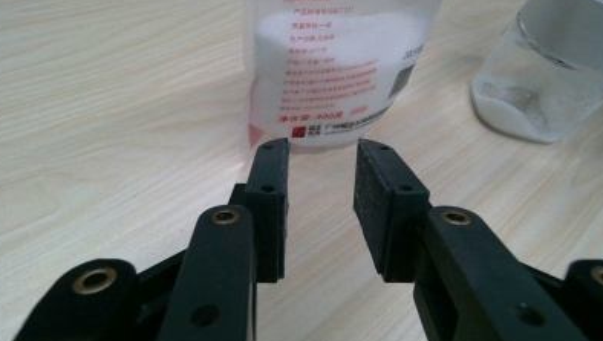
[request] What's the depth of point column 17, row 86 in this frame?
[reply] Its depth is about 21.4 cm.
[request] What's the depth of point column 410, row 66 in this frame?
[reply] Its depth is about 19.6 cm.
[request] What's the depth of point column 479, row 176 in this frame?
[reply] Its depth is about 22.9 cm.
[request] What's the depth of point column 167, row 320 in this frame?
[reply] Its depth is about 4.9 cm.
[request] What's the depth of point column 456, row 242 in this frame?
[reply] Its depth is about 6.6 cm.
